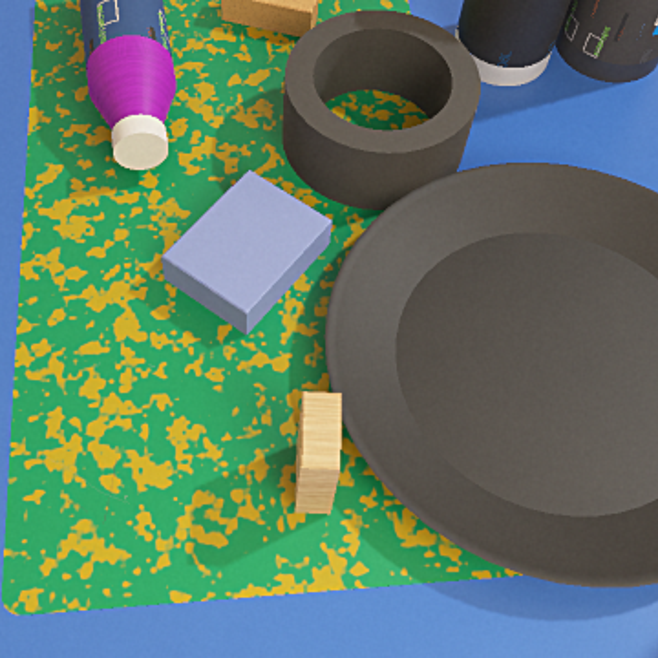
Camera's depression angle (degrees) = 60
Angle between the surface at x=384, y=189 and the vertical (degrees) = 0
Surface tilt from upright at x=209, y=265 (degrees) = 90
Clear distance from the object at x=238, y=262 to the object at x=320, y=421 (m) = 0.06
